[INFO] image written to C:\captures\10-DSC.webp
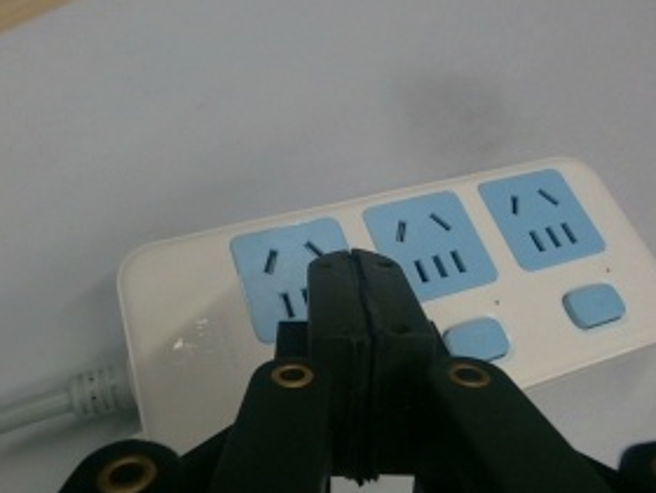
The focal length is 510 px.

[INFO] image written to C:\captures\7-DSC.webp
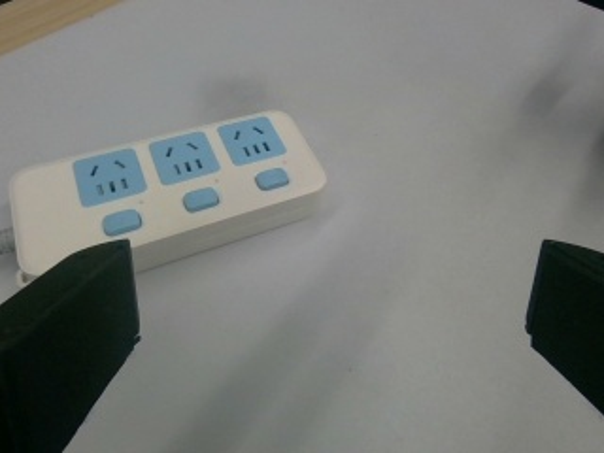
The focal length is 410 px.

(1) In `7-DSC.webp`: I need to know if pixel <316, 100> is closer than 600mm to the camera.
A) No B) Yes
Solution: B
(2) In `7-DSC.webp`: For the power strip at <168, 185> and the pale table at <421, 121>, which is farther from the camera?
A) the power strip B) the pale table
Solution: B
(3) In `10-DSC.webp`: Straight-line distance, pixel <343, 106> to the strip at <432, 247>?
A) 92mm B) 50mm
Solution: A
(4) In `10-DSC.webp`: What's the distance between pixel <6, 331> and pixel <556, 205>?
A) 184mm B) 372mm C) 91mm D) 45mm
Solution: A
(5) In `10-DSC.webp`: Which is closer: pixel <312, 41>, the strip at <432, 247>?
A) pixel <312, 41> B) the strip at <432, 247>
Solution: B
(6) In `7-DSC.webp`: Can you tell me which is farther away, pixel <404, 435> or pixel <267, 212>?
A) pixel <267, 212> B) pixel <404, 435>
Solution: A
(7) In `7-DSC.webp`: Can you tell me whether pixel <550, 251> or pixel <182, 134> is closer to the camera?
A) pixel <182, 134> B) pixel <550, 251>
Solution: B
